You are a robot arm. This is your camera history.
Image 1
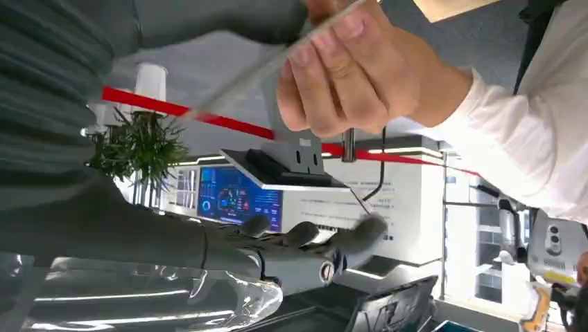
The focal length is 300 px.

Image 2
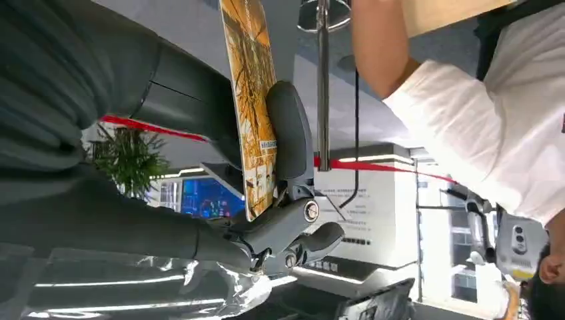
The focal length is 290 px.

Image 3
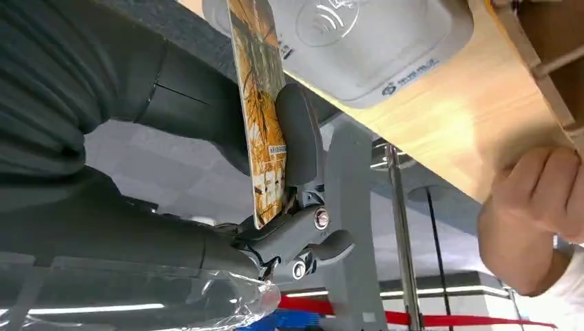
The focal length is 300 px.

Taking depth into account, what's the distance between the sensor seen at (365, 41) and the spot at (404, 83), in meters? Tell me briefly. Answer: Roughly 0.04 metres in a straight line.
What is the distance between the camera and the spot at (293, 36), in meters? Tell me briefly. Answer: Approximately 0.16 metres.
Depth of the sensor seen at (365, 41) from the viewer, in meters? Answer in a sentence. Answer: I'd say 0.16 metres.
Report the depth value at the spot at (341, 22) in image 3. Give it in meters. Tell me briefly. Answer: Estimated at 0.15 metres.
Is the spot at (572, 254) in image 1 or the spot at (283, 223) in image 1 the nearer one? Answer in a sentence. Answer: The spot at (572, 254) in image 1 sits closer.
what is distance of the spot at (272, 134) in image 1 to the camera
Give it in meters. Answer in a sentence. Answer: I'd say 1.14 metres.
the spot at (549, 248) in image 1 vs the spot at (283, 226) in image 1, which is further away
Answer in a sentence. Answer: That's the spot at (283, 226) in image 1.
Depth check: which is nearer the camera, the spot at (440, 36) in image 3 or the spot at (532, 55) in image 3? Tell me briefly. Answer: Looks like the spot at (532, 55) in image 3.
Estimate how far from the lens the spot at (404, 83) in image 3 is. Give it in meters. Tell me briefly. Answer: Roughly 0.18 metres.
